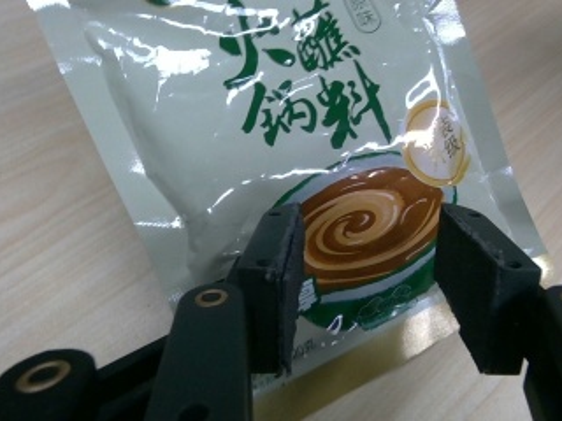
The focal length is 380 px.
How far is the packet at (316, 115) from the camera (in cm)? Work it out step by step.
Physical size ~ 12.9 cm
Edge pixels: (126, 205), (468, 44)
Apparent size = sqrt((468 - 126)**2 + (205 - 44)**2) = 378 px
Depth = focal length * physical size / apparent size = 380 * 12.9 / 378 = 13.0 cm
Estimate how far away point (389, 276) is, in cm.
13.1
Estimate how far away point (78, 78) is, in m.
0.11
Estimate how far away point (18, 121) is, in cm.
16.3
